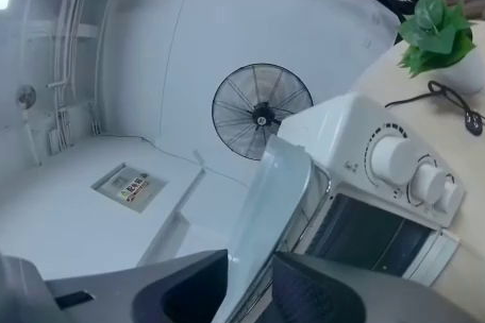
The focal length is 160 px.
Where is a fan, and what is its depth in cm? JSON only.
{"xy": [252, 101], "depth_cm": 114.8}
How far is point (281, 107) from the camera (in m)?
1.18
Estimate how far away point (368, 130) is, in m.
0.11
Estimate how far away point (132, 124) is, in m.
1.71
